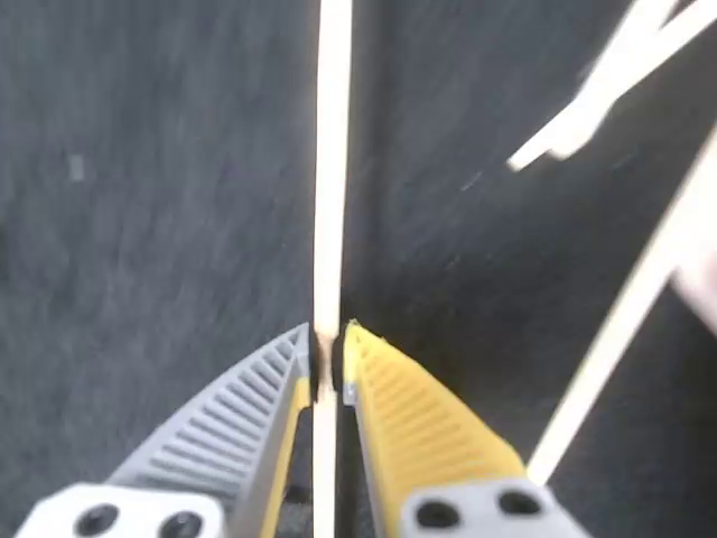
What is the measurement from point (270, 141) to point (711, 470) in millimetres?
163

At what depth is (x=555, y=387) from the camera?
0.471ft

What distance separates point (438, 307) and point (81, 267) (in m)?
0.095

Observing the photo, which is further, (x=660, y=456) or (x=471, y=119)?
(x=660, y=456)

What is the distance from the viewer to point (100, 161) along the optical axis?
0.411 ft

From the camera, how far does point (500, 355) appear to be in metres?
0.140

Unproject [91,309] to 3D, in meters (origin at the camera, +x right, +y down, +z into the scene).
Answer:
(-0.069, 0.013, 0.139)

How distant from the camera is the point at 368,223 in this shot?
5.03 inches

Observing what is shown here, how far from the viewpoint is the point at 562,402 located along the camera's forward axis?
0.145 m

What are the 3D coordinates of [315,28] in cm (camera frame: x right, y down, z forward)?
(-0.7, -5.3, 11.5)

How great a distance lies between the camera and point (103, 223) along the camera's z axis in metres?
0.131

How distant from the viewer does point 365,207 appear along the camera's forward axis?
12.6 centimetres

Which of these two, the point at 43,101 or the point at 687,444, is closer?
the point at 43,101

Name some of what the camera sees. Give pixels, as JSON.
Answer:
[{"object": "loose chopstick", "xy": [334, 169]}]

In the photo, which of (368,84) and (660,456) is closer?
(368,84)

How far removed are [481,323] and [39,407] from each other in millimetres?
129

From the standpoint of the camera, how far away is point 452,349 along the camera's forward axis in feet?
0.458

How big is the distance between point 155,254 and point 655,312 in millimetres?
134
